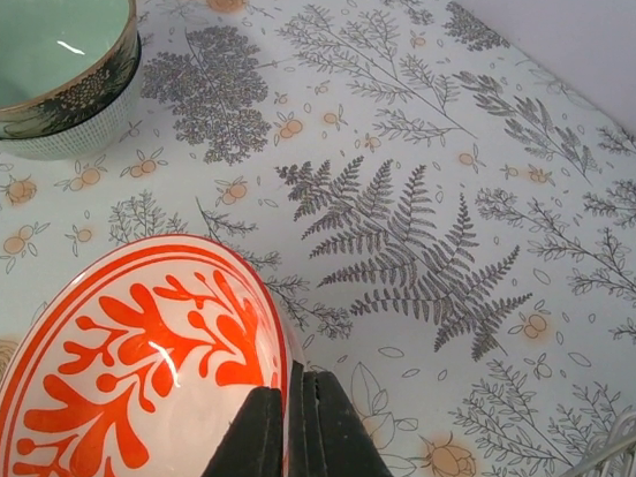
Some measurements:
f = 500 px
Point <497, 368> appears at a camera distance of 9.8 inches.
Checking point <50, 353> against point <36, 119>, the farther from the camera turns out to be point <36, 119>.
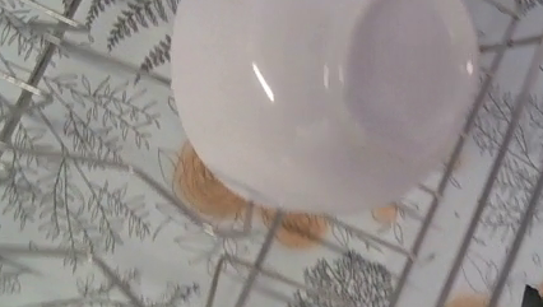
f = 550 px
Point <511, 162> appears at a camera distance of 10.5 inches.
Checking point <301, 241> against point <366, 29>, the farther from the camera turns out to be point <301, 241>.
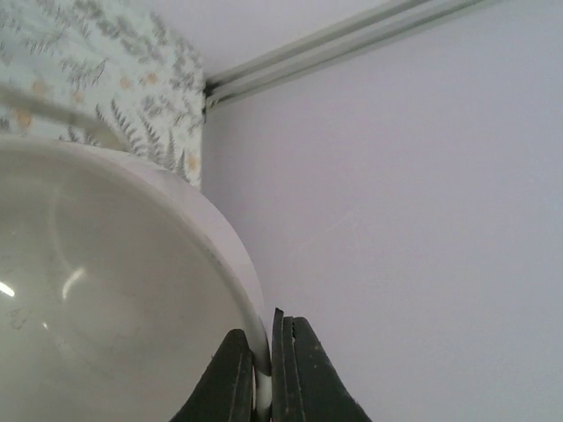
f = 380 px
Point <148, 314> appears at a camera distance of 5.3 inches.
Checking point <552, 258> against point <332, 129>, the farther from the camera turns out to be point <332, 129>.
